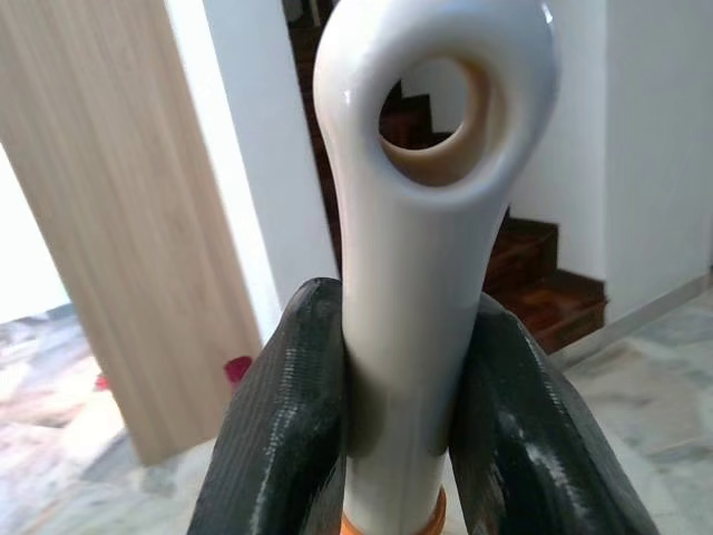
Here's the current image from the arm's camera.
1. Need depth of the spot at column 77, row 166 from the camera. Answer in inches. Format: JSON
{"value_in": 41.8}
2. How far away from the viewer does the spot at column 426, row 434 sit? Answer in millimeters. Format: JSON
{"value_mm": 75}
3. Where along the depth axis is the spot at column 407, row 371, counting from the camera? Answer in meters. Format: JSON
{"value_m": 0.066}
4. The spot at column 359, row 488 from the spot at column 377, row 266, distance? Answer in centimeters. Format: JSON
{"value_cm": 4.9}
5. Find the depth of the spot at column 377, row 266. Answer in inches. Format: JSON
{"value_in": 2.4}
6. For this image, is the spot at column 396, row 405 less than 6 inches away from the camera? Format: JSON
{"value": true}
